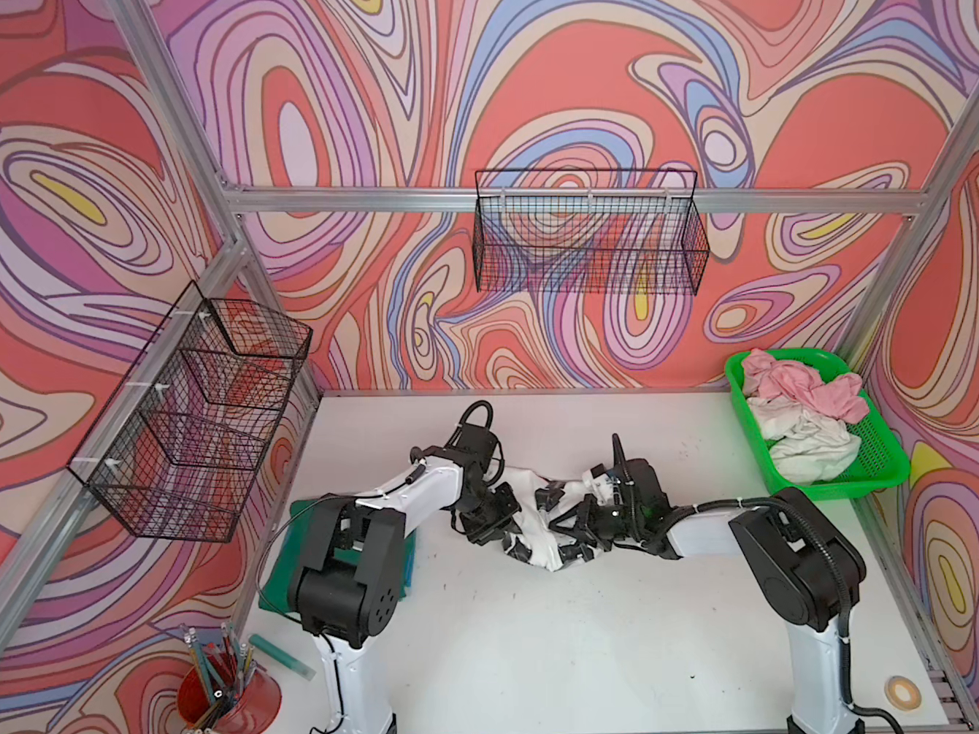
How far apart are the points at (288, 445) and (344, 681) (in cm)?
74.1
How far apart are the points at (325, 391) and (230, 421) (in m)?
0.339
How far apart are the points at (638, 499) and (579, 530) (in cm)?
12.2
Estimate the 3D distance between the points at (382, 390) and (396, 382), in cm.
4.5
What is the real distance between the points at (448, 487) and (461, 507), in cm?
12.9
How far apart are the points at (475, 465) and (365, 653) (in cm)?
28.8
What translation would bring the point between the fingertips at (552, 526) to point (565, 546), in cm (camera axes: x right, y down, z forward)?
2.2, 2.7, -5.2
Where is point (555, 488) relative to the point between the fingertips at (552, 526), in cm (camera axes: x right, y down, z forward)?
0.7, -6.4, 4.8
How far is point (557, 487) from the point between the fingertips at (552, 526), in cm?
8.4
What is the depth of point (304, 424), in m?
1.239
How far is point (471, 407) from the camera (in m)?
0.869
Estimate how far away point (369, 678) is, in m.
0.594
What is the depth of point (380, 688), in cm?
63.3
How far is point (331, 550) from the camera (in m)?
0.573
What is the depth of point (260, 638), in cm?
86.0
